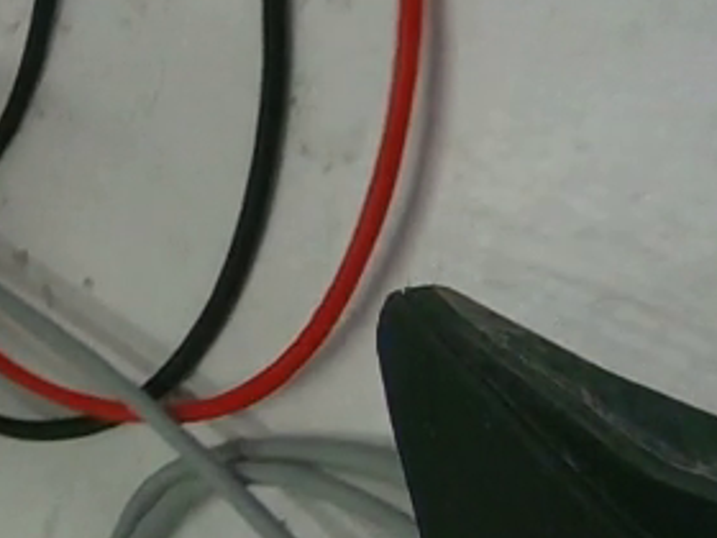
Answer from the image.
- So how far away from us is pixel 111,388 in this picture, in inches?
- It's 13.4 inches away.
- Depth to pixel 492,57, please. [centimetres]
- Roughly 25.6 centimetres.
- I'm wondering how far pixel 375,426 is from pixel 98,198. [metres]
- Close to 0.109 metres.
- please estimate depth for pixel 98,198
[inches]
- The camera is 13.2 inches from pixel 98,198.
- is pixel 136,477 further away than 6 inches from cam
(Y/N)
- Y
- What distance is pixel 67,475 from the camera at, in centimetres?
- 36.8 centimetres, roughly.
